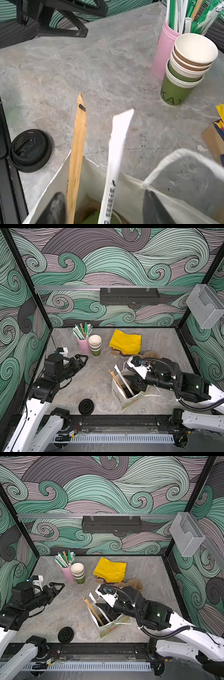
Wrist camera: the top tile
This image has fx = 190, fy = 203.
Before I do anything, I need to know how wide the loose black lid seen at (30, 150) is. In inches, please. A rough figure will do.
Around 3 in, I'd say.

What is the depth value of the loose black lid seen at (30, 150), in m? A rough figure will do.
0.41 m or so.

